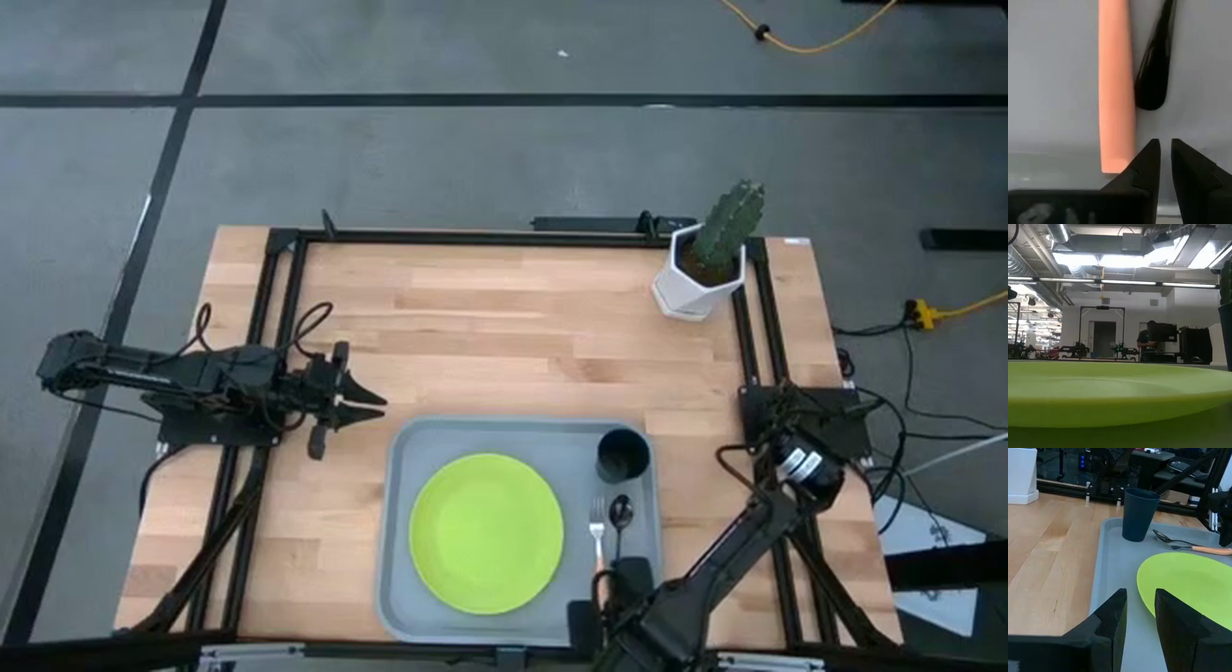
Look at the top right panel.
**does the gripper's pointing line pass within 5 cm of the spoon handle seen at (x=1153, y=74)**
yes

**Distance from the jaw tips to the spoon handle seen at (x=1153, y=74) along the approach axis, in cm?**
Roughly 0.7 cm ahead of the tips.

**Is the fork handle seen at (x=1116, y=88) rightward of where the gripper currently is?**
no

